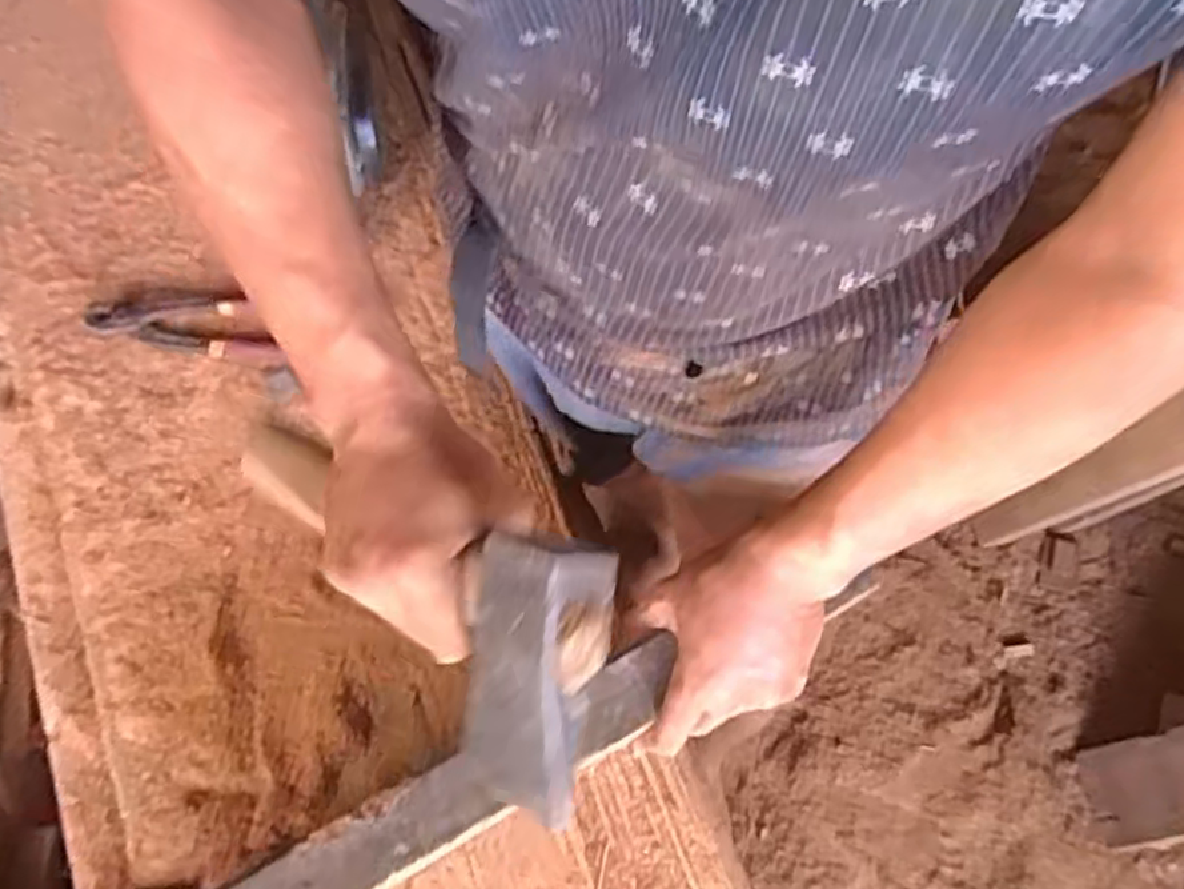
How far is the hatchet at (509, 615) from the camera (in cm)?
48.4
